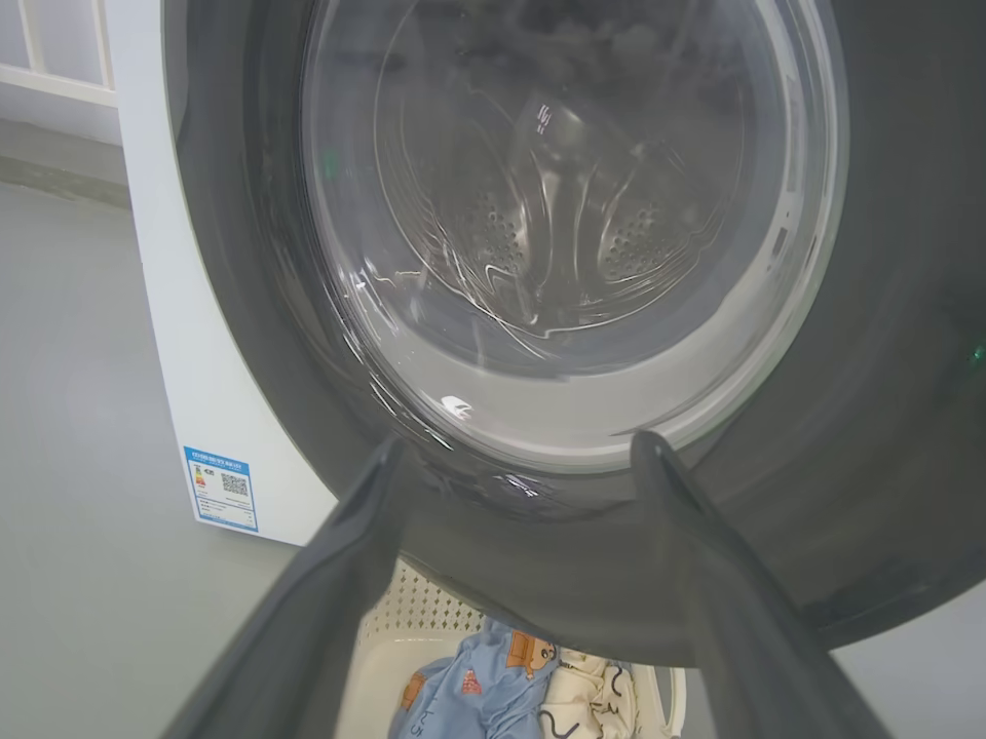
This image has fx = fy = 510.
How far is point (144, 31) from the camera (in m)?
0.297
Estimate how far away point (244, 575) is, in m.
0.536
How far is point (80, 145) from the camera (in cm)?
121.9
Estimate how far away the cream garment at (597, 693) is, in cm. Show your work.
Actual span ≈ 7.7 cm
Opposite edges: (546, 693), (634, 693)
Apparent span = 634 − 546 = 88 px
Depth = focal length × actual span / apparent span = 510 × 7.7 / 88 = 44.6 cm
